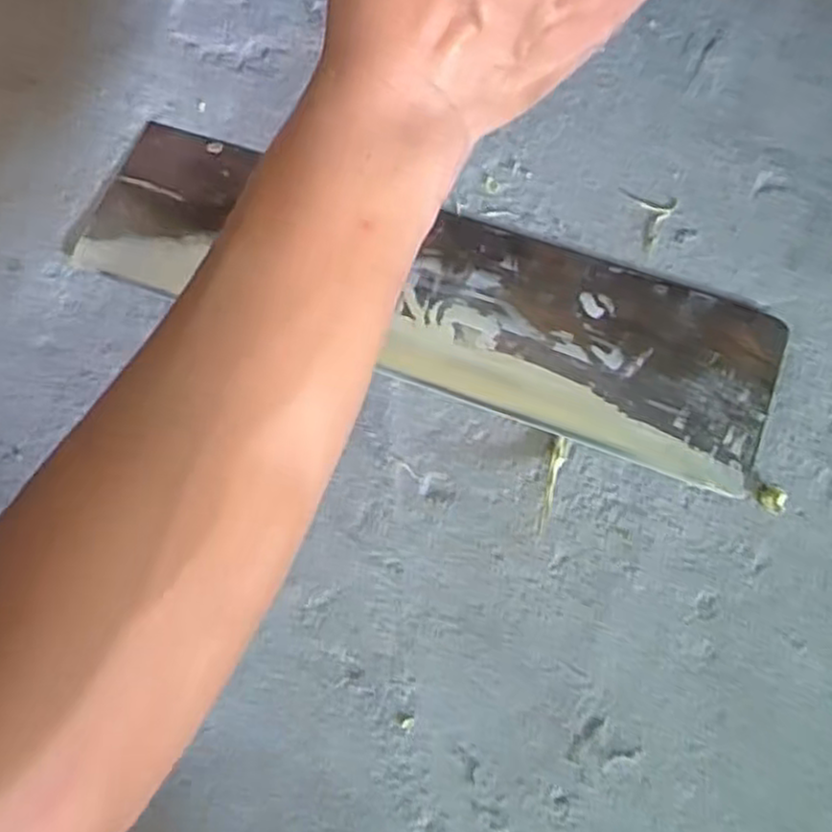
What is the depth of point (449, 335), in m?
0.354
